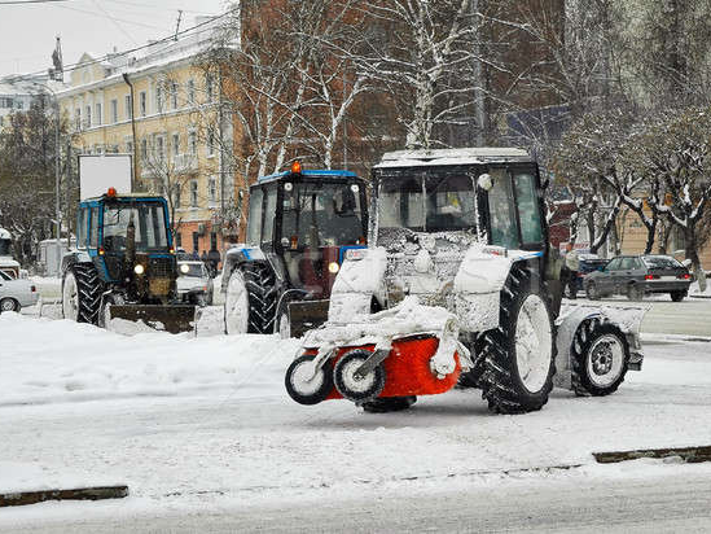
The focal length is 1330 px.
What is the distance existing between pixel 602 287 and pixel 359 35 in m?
10.9

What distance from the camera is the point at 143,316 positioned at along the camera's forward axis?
23.1m

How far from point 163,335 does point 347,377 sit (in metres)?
10.1

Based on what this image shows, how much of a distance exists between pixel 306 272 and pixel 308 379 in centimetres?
896

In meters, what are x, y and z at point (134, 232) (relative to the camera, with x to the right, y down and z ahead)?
(-4.22, -0.65, 25.37)

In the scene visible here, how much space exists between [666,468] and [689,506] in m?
1.32

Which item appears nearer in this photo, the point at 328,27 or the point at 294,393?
the point at 294,393

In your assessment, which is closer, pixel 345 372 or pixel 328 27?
pixel 345 372

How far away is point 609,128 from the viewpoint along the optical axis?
4470cm

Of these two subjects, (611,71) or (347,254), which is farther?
(611,71)

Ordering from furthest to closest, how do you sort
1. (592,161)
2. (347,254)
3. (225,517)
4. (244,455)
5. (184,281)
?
(592,161)
(184,281)
(347,254)
(244,455)
(225,517)

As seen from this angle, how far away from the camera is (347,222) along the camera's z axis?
21.0 m

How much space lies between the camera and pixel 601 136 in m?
44.7

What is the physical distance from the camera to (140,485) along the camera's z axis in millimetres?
8879

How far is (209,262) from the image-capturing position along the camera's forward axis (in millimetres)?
54734

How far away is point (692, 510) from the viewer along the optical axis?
26.5 feet

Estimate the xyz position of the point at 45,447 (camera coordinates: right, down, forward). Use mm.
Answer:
(-2489, 1453, 10717)

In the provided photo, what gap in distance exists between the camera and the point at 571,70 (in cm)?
5086

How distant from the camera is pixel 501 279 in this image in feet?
39.0

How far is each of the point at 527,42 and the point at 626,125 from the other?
7312 mm

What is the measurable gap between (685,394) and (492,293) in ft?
10.1

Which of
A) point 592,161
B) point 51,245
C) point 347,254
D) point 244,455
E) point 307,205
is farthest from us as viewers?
point 51,245

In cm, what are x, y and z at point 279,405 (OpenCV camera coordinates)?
(-79, 142, 1370)
